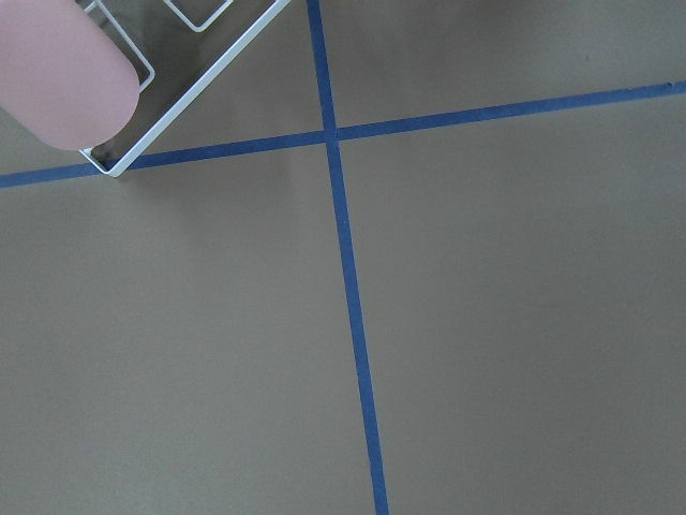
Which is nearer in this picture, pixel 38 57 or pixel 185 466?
pixel 38 57

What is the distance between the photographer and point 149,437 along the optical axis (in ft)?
1.265

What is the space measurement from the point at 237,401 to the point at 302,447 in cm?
6.2

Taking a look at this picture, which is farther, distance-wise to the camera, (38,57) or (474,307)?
(474,307)

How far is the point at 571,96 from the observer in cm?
38.6

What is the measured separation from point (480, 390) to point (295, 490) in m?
0.163

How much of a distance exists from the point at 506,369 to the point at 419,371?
67mm

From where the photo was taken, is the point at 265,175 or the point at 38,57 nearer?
the point at 38,57

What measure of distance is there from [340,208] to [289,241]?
0.154ft

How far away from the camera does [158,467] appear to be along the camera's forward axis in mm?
385

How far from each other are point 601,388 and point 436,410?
0.128 meters

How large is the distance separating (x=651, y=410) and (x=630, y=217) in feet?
0.491

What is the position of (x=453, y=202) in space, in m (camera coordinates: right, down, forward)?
(0.085, -0.045, 0.386)

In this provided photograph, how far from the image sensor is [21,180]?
0.389 metres

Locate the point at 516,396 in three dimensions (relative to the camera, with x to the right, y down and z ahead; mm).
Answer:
(133, 105, 384)

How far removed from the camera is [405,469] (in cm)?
38.4

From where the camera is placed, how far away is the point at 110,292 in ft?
1.270

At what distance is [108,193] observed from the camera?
38.8cm

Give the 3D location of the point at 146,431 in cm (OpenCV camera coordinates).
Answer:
(-15.3, 13.3, 38.6)

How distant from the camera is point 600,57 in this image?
386mm

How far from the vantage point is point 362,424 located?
1.262 ft
